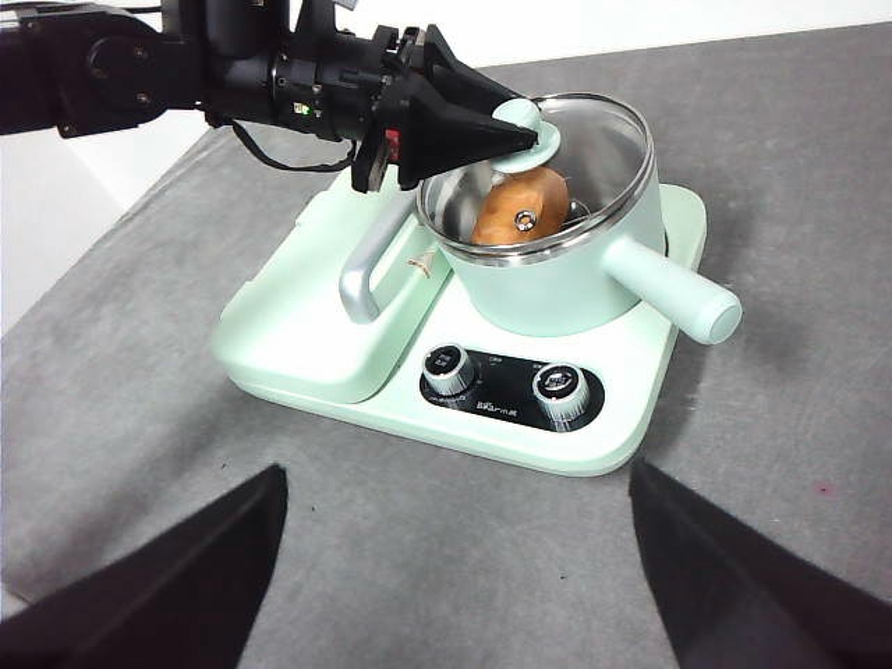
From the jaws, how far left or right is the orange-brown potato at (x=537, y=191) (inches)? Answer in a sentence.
The arm's lateral step to align the jaws with the orange-brown potato at (x=537, y=191) is 2.0 inches to the right.

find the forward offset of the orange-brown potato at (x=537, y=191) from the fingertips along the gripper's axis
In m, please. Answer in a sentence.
In the gripper's forward direction, the gap from the tips to the orange-brown potato at (x=537, y=191) measures 0.310 meters.

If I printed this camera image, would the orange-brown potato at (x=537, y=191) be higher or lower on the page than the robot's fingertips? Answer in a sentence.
The orange-brown potato at (x=537, y=191) is higher in the camera image.

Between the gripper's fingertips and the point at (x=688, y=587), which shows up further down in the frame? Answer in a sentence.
The point at (x=688, y=587) is further down in the frame.

